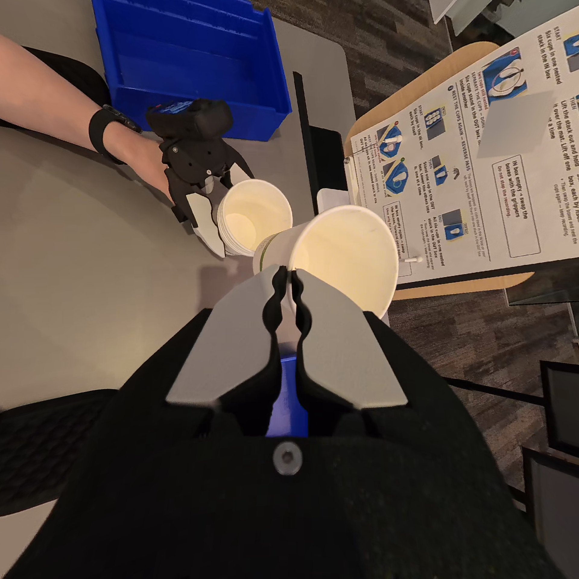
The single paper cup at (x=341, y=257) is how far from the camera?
Roughly 19.1 centimetres.
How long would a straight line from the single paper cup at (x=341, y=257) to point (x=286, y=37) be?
~72.7 centimetres
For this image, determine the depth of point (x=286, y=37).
60.1 centimetres.
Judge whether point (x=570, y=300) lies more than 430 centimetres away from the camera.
No.
